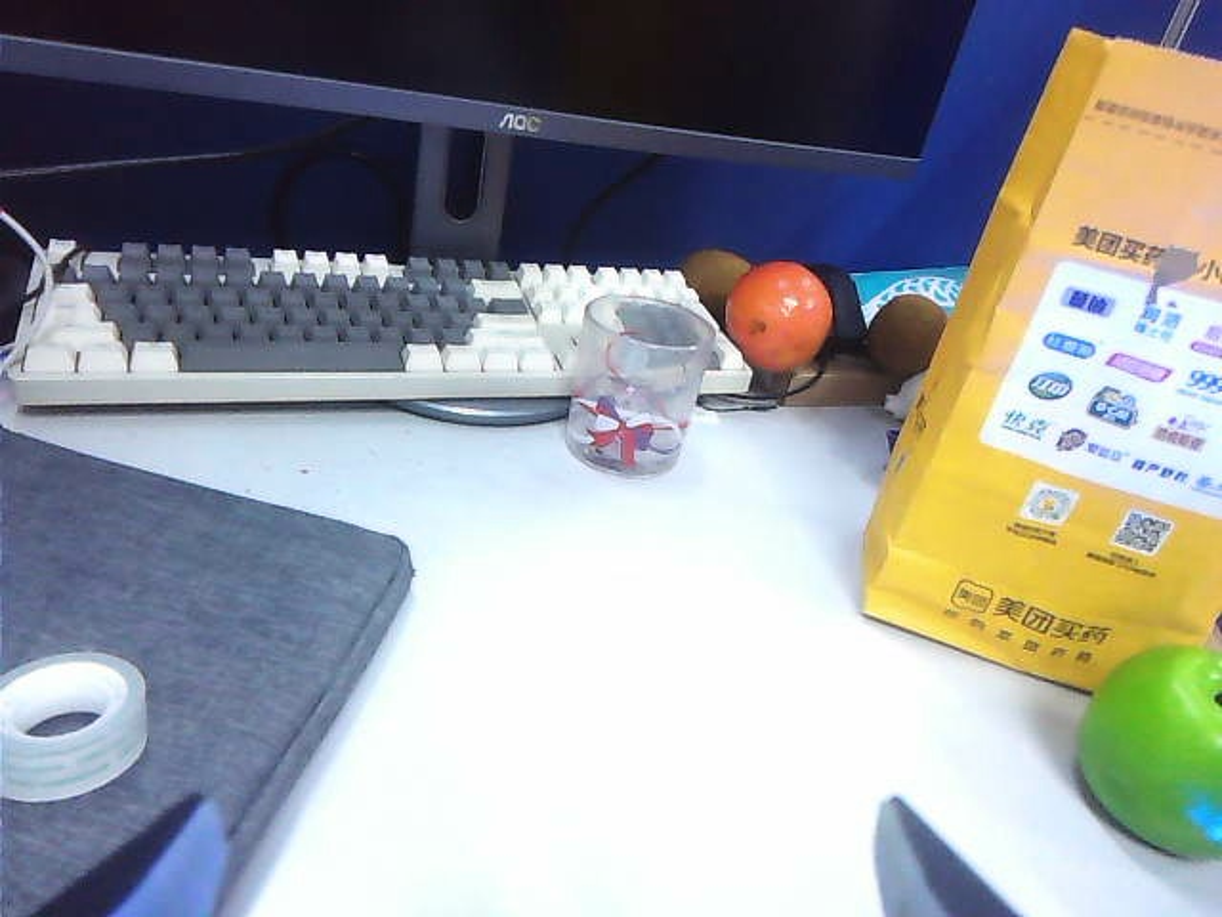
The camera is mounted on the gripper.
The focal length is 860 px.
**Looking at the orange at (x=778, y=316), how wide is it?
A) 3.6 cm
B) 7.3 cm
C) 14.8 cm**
B)

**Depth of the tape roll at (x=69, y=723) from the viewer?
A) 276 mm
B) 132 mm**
A)

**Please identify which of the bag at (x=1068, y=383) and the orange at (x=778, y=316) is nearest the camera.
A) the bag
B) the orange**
A)

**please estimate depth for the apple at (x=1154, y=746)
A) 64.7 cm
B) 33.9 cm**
B)

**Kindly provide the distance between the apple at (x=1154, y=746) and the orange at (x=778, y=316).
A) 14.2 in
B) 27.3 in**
A)

